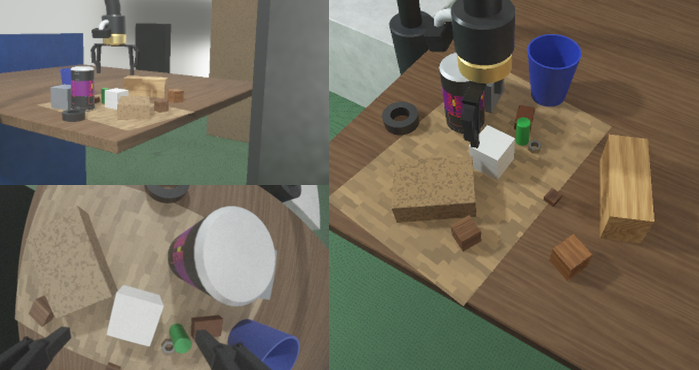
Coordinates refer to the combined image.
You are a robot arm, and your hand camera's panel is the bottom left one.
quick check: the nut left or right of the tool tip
Right
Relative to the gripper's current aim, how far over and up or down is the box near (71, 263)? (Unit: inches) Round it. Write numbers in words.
Left three inches, up two inches
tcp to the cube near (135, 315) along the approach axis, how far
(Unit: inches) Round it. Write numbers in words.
Two inches
